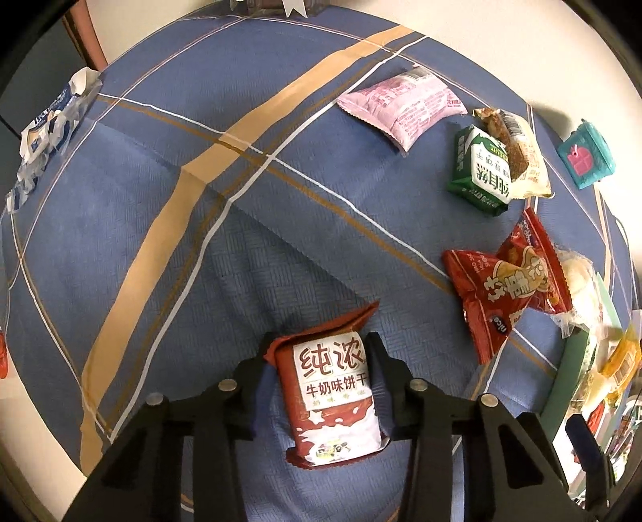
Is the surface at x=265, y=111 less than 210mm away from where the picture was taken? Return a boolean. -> True
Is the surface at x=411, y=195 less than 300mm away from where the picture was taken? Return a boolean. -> True
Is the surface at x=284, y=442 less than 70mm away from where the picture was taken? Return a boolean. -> False
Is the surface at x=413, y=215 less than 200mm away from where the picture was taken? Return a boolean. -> True
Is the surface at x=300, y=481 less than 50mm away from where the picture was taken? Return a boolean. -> False
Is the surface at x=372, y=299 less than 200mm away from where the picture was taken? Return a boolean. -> True
